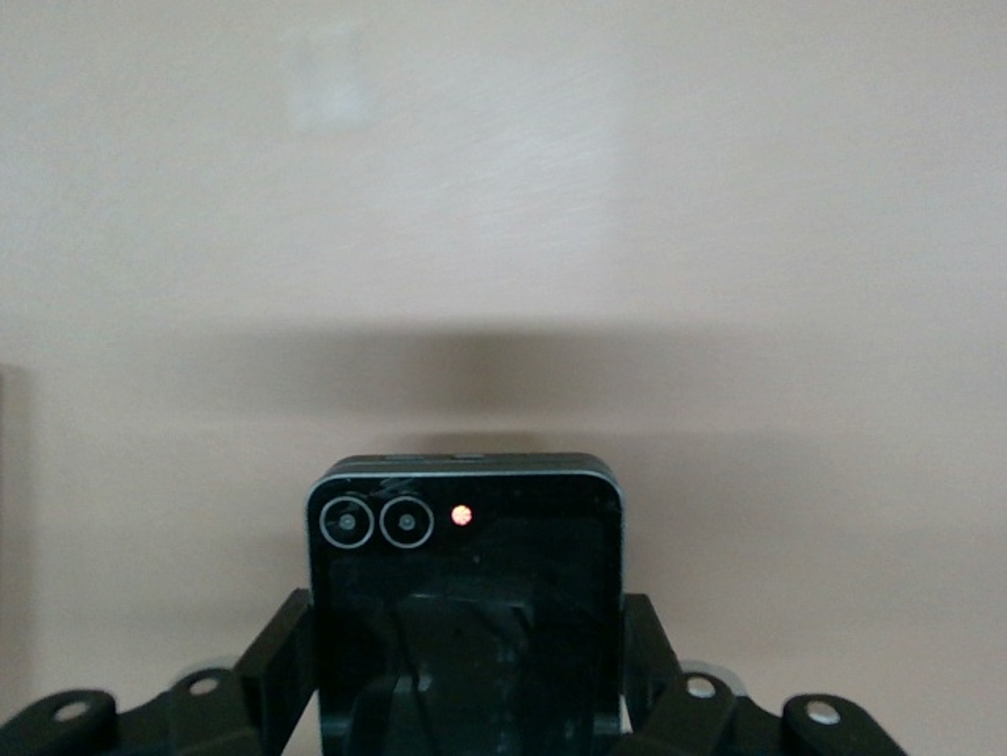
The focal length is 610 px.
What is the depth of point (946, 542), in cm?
21.1
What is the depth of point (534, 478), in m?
0.130
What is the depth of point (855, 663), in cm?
22.0
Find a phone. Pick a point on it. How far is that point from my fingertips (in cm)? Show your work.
Where the fingertips would meet: at (470, 615), depth ~ 16.4 cm
Phone: at (466, 570), depth ~ 13.3 cm
Ahead = object depth - fingertip depth = 13.3 - 16.4 = -3.1 cm
Right of the fingertips ~ 0.1 cm
Down from the fingertips ~ -2.2 cm
Total distance = sqrt(ahead**2 + right**2 + down**2) = sqrt((-3.1)**2 + 0.1**2 + (-2.2)**2) = 3.8 cm
